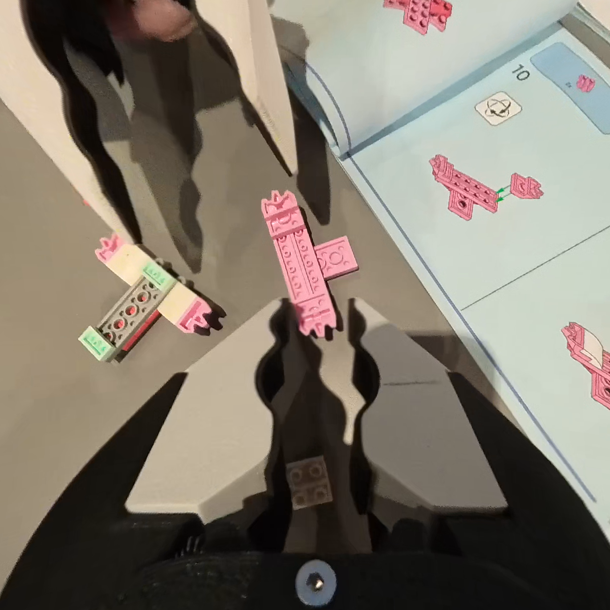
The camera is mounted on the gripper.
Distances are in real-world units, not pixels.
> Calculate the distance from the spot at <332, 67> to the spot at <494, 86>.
3.2 inches
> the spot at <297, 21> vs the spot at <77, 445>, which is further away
The spot at <297, 21>
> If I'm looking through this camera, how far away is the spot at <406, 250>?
6.3 inches
